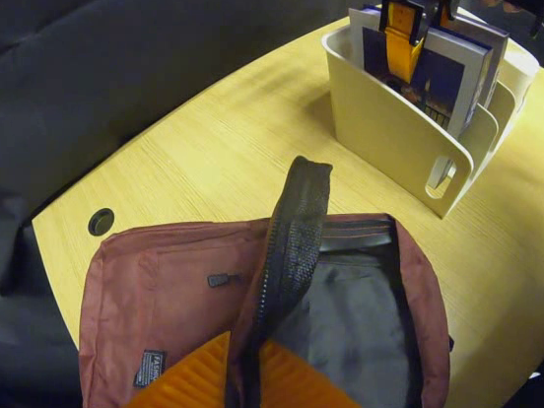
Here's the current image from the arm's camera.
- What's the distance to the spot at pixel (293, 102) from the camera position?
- 0.546 meters
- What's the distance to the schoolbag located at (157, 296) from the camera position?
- 0.306 meters
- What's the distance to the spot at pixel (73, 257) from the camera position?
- 0.448 meters
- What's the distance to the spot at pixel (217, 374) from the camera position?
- 0.100 meters
